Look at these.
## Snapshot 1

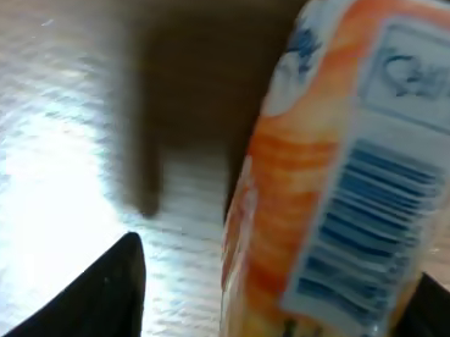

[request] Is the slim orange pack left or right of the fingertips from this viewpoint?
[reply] right
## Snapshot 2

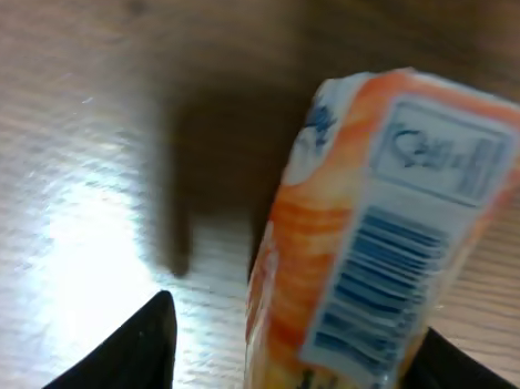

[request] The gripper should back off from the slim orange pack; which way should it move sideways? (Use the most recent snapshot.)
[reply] left
